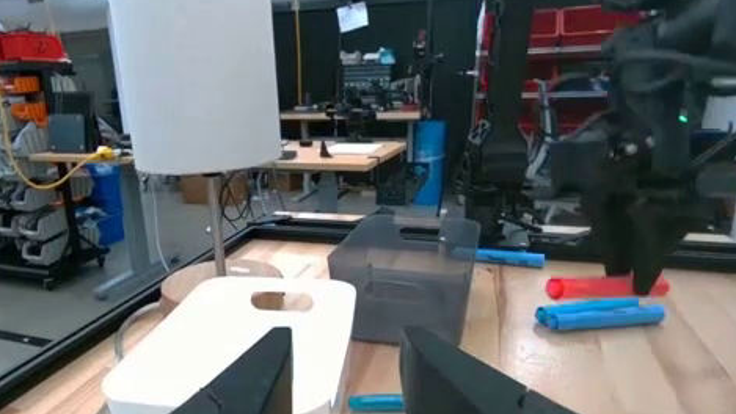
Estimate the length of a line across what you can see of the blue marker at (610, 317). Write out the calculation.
Actual span ≈ 12.5 cm
Edge pixels: (546, 324), (664, 313)
Span in pixels = √((664 - 546)² + (324 - 313)²) = 119 px
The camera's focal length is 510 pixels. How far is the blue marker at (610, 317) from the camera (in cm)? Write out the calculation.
Depth = focal length · actual span / span in pixels = 510 · 12.5 / 119 = 53.6 cm
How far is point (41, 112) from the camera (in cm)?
269.0
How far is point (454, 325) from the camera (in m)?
0.474
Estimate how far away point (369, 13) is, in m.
4.884
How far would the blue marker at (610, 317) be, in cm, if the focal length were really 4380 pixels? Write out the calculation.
Depth = focal length · actual span / span in pixels = 4380 · 12.5 / 119 = 460.1 cm
